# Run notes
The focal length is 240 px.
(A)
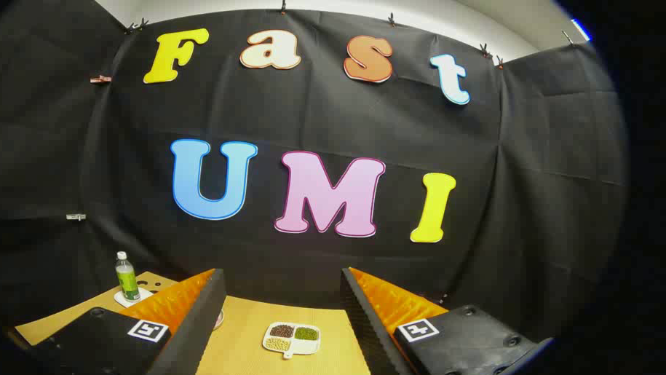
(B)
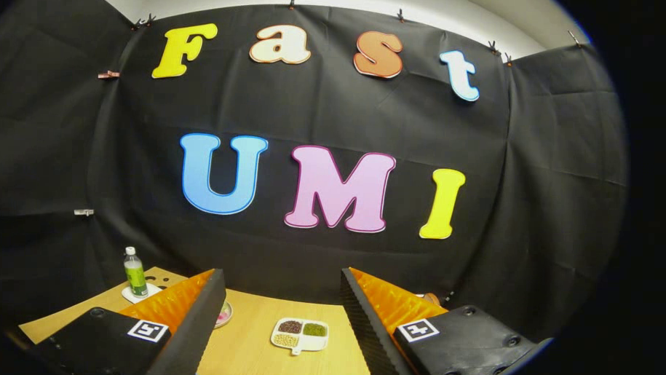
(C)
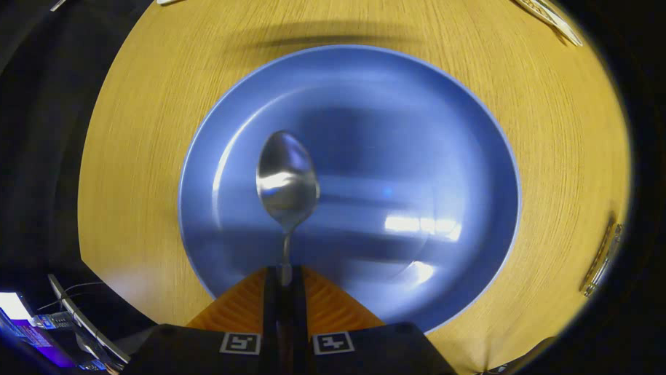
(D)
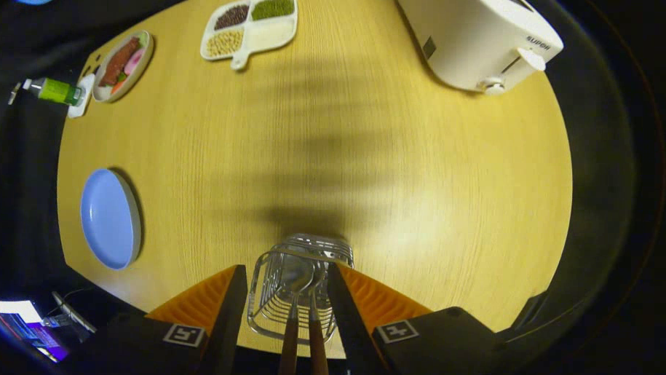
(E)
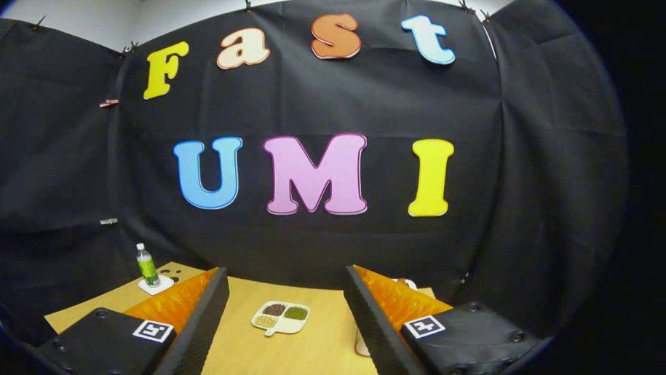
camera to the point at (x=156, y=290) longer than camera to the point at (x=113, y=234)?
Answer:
No
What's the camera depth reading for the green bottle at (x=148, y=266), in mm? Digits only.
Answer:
648
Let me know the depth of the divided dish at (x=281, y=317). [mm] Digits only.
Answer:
598
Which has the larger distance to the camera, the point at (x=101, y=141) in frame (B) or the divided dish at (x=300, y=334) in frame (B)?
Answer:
point at (x=101, y=141) in frame (B)
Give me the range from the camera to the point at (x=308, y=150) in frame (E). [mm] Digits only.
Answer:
813
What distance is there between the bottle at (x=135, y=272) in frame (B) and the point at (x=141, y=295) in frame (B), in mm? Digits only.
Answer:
107
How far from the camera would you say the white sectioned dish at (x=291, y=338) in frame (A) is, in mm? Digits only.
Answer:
543
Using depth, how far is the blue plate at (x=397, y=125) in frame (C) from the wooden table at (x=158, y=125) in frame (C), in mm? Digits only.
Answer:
220
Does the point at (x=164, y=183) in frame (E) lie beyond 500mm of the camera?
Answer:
Yes
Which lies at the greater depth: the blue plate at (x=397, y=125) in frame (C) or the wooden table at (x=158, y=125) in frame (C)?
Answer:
wooden table
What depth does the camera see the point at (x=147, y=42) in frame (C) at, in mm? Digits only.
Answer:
197
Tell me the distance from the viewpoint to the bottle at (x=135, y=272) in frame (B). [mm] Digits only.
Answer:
504
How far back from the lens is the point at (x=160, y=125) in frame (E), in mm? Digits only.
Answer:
855
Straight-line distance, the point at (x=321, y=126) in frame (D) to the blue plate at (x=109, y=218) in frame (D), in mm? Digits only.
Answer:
426
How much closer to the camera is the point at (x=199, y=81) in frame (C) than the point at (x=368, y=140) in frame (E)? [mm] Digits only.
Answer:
618
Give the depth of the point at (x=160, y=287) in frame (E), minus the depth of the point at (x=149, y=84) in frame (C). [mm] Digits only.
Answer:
472
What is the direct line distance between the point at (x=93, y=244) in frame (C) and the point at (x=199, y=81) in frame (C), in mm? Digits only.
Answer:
316
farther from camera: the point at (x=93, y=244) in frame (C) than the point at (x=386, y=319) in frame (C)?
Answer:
Yes
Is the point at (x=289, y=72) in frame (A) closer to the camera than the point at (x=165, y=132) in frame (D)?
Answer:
No
